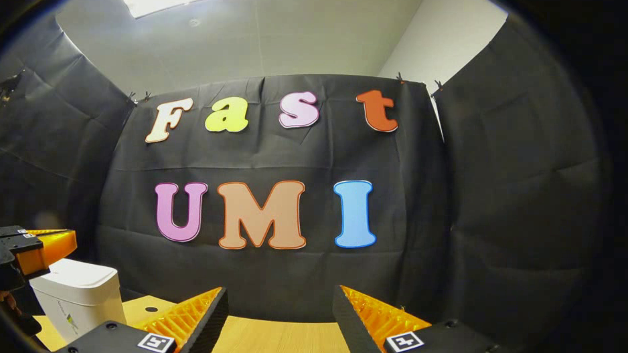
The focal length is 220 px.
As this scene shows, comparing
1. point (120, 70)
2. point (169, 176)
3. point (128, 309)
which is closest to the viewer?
point (128, 309)

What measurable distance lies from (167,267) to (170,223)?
0.23 meters

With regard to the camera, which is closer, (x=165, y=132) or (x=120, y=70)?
(x=165, y=132)

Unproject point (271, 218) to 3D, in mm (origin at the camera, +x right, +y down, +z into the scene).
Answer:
(-163, 181, 829)

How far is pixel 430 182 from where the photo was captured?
34.37 inches

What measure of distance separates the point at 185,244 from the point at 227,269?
230mm

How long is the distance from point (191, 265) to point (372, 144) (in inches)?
39.12

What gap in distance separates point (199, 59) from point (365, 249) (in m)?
2.48

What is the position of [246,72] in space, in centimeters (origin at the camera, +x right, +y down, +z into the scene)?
(-69.4, -138.4, 218.7)

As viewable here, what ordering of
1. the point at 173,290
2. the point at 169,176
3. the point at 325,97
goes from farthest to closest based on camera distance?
the point at 325,97 > the point at 169,176 > the point at 173,290

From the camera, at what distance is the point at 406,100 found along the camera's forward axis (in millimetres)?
1083

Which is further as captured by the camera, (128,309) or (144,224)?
(144,224)

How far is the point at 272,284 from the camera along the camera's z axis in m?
0.72

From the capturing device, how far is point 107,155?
921 millimetres

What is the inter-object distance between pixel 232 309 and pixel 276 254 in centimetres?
32.5

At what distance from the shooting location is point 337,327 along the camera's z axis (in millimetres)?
618

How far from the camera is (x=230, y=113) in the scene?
3.632ft

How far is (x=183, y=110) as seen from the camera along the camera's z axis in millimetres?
1087

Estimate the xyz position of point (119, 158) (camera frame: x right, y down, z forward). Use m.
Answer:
(-1.117, -0.182, 0.923)

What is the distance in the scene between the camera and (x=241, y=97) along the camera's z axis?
1.16m

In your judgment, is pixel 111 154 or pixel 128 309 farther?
pixel 111 154

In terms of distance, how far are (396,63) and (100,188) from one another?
2563 millimetres

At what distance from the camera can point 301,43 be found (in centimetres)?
186.5
